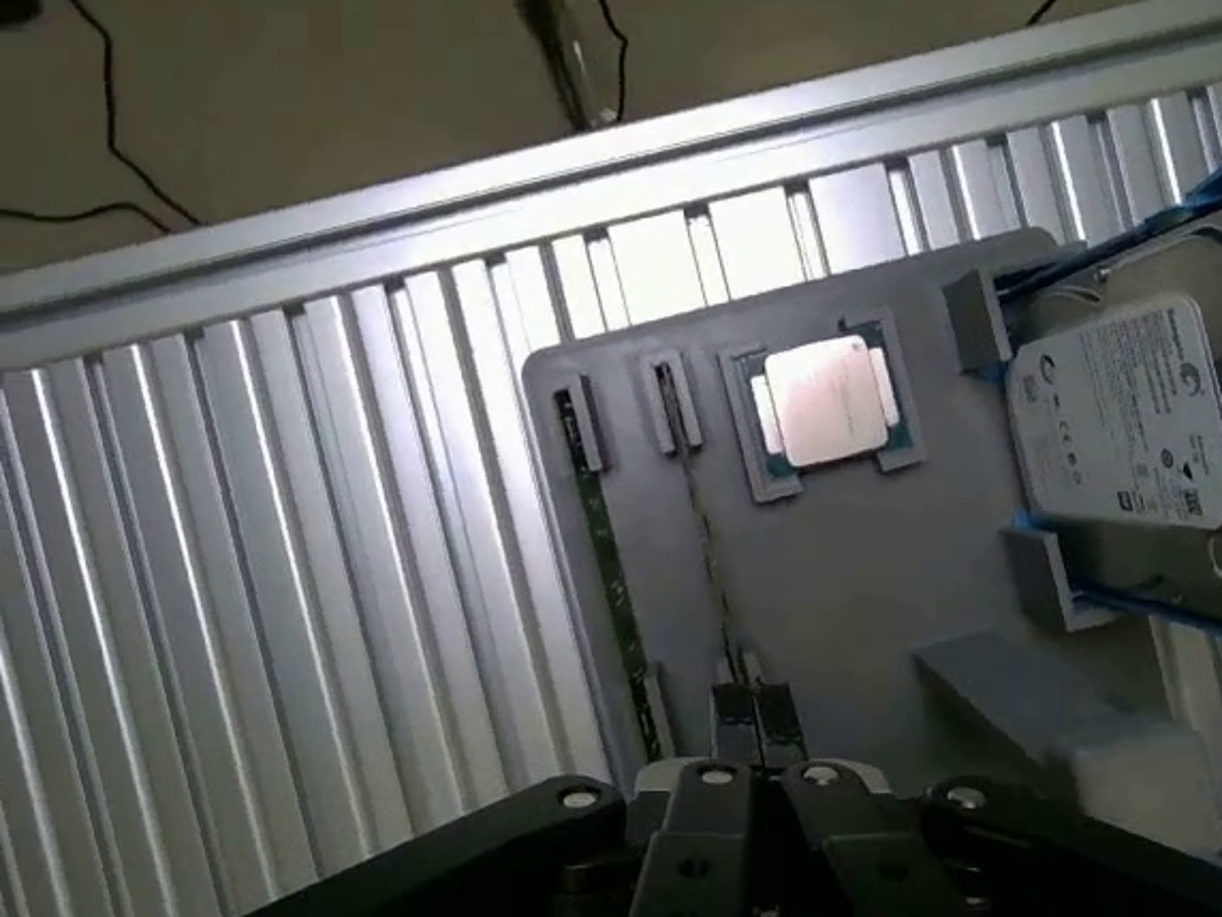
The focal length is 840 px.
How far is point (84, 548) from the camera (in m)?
0.323
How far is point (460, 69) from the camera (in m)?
1.152
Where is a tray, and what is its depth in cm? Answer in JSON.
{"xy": [898, 588], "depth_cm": 31.5}
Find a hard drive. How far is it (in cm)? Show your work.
Pixel: (1144, 426)
Edges: (1133, 250), (1218, 621)
Apparent span = √((1218 - 1133)² + (621 - 250)²) = 381 px
True span ≈ 9.8 cm
Distance = focal length · true span / apparent span = 840 · 9.8 / 381 = 21.6 cm
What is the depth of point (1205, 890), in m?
0.081
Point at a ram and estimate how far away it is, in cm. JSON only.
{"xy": [622, 588], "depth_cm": 30.8}
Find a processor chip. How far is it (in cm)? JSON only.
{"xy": [832, 402], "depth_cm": 30.1}
